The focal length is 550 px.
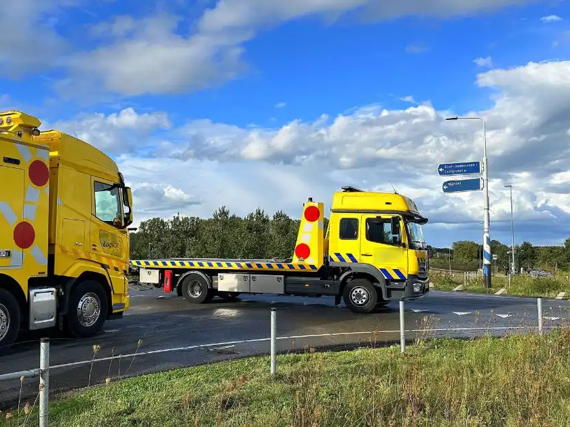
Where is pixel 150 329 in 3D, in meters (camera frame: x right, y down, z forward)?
(-2.77, 2.38, 11.23)

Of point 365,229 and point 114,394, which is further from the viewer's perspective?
point 365,229

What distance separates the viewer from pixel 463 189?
2495 cm

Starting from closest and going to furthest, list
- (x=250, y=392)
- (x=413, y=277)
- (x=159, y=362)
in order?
(x=250, y=392)
(x=159, y=362)
(x=413, y=277)

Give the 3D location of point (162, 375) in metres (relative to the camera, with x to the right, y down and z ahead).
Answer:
(-1.49, 1.97, 6.65)

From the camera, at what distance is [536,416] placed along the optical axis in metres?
4.41

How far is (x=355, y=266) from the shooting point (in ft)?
47.5

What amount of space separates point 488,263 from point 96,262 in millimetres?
19175

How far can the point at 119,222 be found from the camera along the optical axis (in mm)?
10733

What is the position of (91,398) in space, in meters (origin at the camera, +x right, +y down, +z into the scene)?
(-1.97, 1.89, 5.53)

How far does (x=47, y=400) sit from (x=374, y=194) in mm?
11958

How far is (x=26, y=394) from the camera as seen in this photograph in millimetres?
6062

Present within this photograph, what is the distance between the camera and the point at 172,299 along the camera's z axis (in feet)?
58.7

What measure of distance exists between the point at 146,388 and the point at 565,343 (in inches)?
217

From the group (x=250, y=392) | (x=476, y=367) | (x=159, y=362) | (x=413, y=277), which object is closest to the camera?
(x=250, y=392)

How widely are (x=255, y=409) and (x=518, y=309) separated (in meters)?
12.5

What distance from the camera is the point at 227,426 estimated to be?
14.7ft

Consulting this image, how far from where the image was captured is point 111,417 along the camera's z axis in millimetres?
4809

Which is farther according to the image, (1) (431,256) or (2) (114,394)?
(1) (431,256)

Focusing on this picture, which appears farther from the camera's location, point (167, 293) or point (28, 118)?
point (167, 293)

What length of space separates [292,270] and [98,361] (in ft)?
25.9

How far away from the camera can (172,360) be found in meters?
8.04

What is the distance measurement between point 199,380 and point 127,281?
5238 millimetres
